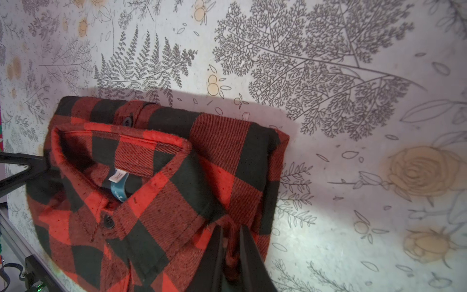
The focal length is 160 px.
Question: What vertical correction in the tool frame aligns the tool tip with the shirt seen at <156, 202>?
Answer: 0.004 m up

